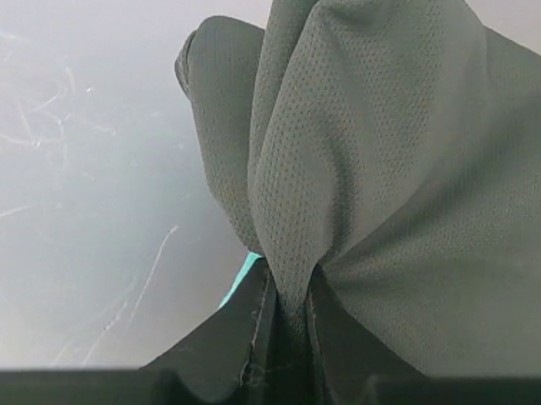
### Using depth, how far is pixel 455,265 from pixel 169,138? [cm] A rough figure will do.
about 27 cm

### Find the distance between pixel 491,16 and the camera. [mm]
about 400 mm

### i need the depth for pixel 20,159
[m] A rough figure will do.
about 0.33 m

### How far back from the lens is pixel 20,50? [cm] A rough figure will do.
about 31 cm

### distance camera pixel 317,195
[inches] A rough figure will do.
about 5 in

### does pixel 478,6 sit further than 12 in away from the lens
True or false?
true

